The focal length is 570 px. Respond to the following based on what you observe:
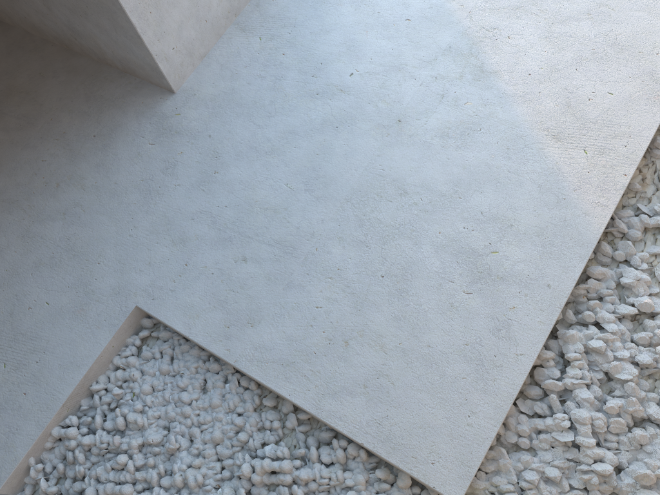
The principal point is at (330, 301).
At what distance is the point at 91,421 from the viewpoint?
1845 millimetres

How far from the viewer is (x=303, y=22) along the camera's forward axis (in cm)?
226

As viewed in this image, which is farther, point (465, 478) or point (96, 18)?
point (96, 18)

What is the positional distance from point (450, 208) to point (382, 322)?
44 centimetres

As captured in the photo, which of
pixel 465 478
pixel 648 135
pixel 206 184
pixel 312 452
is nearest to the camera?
pixel 465 478

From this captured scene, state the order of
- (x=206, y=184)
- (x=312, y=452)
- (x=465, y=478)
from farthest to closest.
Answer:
(x=206, y=184), (x=312, y=452), (x=465, y=478)

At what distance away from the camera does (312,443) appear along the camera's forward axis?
5.60 feet

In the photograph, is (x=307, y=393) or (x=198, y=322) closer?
(x=307, y=393)

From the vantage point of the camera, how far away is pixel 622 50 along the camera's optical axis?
6.34ft

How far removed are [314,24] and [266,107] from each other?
1.40 feet

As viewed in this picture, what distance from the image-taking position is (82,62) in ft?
7.93

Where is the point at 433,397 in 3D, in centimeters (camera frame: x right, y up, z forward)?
(29, -27, 161)

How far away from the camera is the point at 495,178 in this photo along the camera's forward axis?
6.03 ft

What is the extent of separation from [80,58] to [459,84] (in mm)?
1602

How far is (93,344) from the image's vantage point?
74.1 inches

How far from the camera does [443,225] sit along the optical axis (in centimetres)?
181

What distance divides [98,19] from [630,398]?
2.16 m

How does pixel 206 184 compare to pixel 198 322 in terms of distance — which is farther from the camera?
pixel 206 184

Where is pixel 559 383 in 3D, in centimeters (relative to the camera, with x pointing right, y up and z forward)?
(65, -23, 161)

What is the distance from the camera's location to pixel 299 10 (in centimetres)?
229

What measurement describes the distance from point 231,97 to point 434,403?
1390 mm

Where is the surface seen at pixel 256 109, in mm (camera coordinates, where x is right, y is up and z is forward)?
(-275, 718, 2136)

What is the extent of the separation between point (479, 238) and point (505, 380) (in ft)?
1.49
